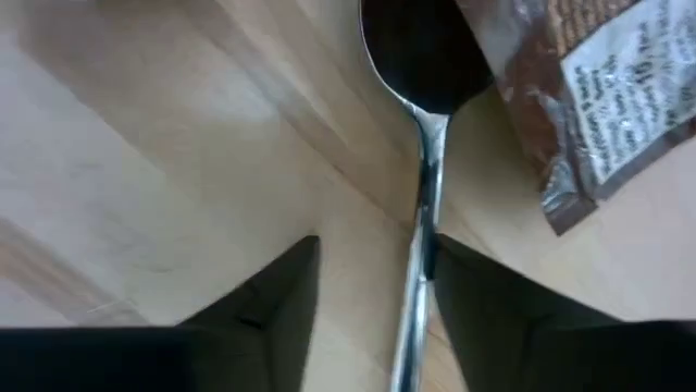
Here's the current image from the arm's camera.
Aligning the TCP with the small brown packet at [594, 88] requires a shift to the right.
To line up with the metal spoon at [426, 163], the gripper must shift right.
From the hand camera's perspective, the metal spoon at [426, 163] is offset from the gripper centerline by 30mm up.
